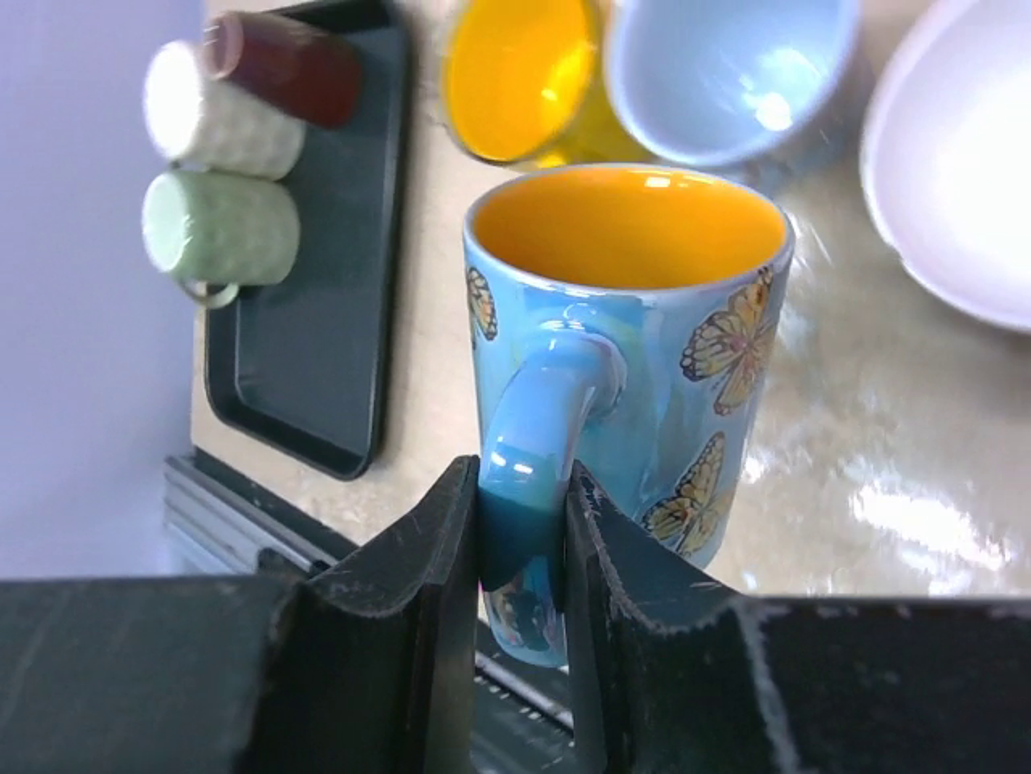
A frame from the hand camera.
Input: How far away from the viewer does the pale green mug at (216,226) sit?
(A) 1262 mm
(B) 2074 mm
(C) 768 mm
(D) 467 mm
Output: D
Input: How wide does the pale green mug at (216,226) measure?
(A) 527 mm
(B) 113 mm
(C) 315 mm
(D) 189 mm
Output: B
